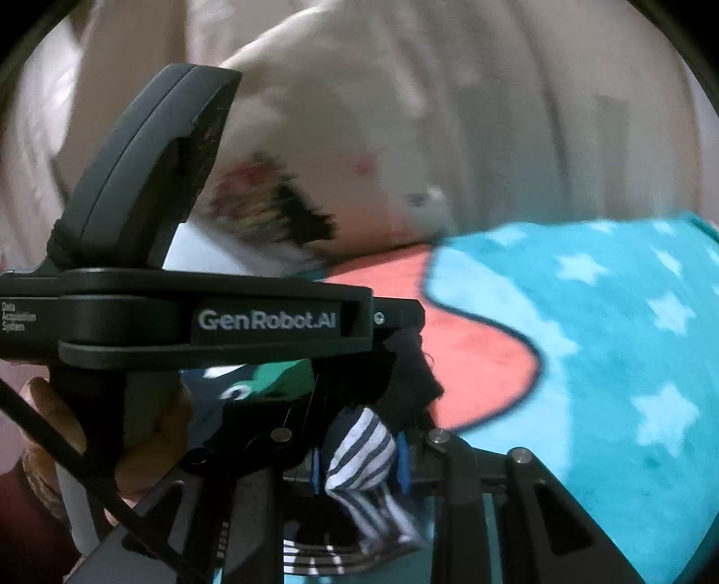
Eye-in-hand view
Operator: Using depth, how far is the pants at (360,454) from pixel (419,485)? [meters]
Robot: About 0.020 m apart.
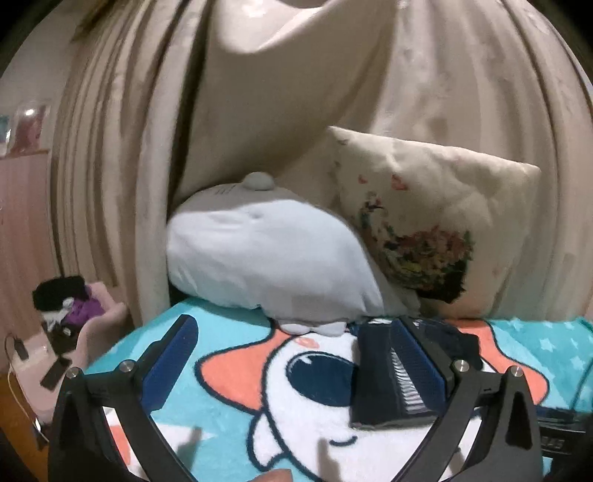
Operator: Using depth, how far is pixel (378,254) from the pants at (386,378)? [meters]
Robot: About 0.202 m apart.
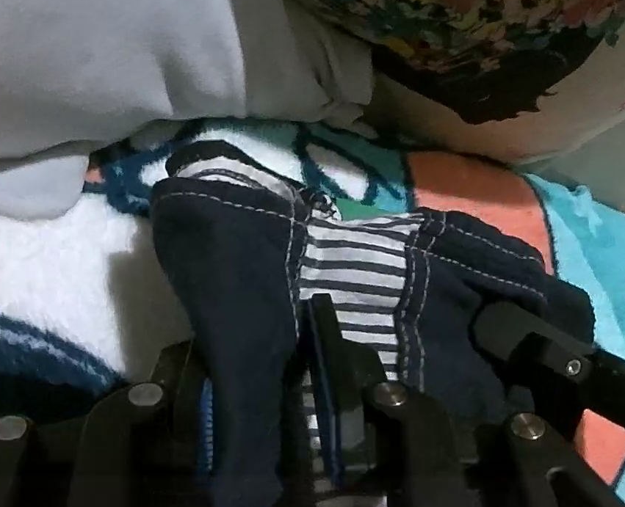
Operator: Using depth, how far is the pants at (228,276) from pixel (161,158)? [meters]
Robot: About 0.092 m apart.
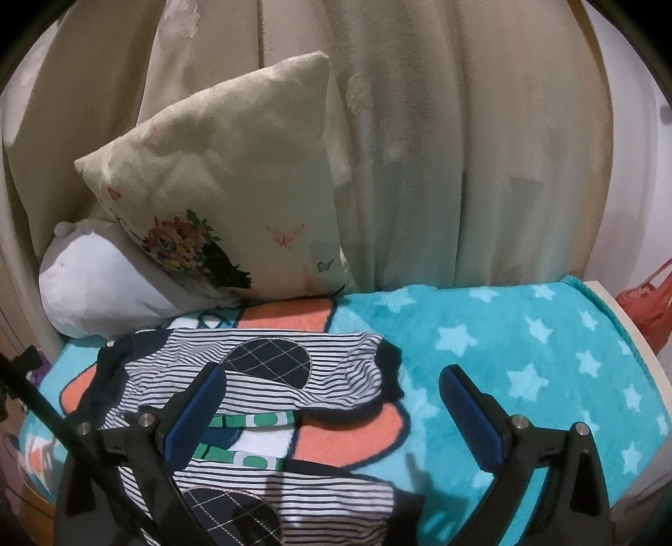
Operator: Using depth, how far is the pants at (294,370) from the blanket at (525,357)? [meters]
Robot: About 0.283 m apart.
